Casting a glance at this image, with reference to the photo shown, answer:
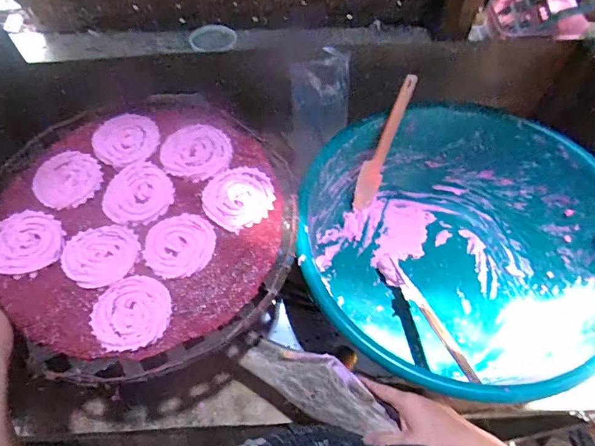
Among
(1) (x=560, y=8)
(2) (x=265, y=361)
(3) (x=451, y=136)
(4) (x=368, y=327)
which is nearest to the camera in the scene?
(2) (x=265, y=361)

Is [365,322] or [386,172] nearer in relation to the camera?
[365,322]

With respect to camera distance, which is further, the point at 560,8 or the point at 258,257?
the point at 560,8

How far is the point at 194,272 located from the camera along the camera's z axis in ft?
1.512

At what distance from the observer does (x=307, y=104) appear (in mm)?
704

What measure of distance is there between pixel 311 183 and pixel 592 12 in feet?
2.430

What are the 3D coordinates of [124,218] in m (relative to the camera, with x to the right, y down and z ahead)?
(-0.207, -0.003, 0.500)

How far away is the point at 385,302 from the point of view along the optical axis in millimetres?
661

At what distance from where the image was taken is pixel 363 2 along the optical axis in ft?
2.686

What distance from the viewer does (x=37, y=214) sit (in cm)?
49.4

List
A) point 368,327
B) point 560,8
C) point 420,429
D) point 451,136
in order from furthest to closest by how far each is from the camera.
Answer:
point 560,8, point 451,136, point 368,327, point 420,429

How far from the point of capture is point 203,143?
1.835 ft

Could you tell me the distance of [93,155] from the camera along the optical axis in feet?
1.784

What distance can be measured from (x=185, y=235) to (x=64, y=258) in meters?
0.138

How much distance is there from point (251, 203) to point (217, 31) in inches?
18.53

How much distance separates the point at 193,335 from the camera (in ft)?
1.376

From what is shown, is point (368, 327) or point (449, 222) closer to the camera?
point (368, 327)

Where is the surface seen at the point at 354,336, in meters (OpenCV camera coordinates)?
(0.063, 0.128, 0.467)

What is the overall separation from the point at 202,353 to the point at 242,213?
0.174 metres

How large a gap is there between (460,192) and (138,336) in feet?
1.883

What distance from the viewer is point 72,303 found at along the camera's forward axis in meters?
0.438

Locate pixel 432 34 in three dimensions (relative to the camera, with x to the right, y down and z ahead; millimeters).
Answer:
(242, -337, 826)

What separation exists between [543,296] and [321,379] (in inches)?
15.41
